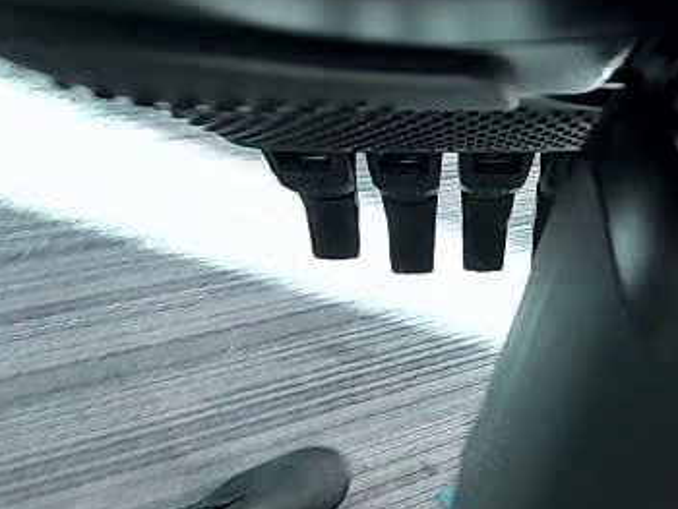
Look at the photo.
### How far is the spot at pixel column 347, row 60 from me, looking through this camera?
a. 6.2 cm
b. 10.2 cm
a

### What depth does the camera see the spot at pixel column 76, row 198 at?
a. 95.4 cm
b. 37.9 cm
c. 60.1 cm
c

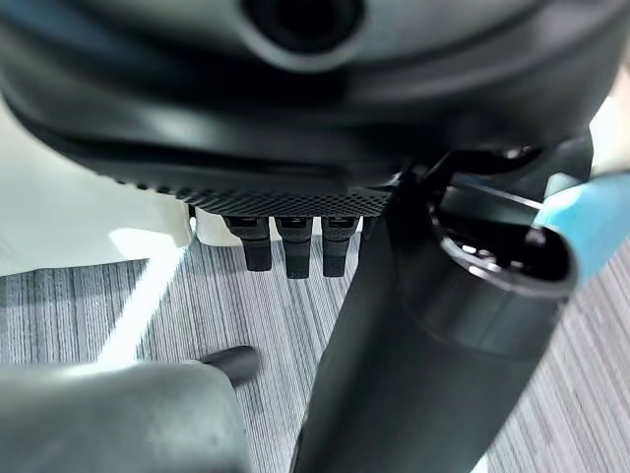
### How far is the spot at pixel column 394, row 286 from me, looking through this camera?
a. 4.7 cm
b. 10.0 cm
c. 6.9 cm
c

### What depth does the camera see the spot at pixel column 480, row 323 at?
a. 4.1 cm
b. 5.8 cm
b

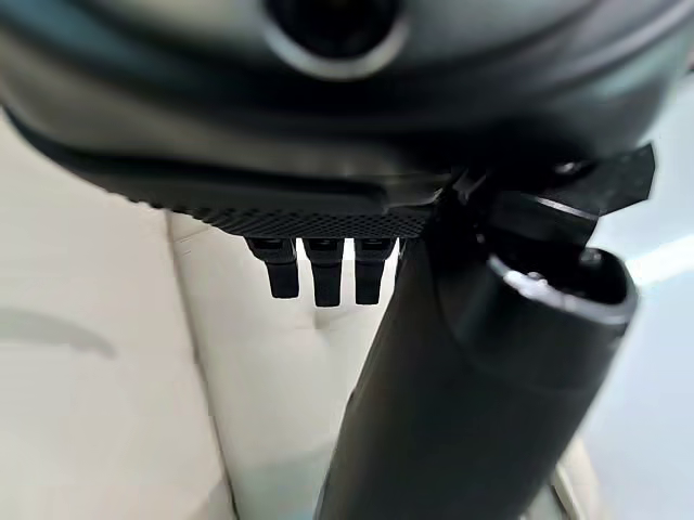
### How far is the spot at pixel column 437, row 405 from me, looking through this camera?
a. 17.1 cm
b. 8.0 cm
b

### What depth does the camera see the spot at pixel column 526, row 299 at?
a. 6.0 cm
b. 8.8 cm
a

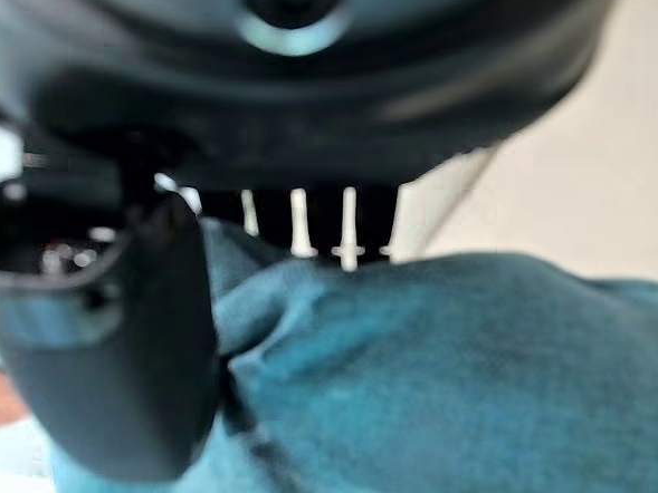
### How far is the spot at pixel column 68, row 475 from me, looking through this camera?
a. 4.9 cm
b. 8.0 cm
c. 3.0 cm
b

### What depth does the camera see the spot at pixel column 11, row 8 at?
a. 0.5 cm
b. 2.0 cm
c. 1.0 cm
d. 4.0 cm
d

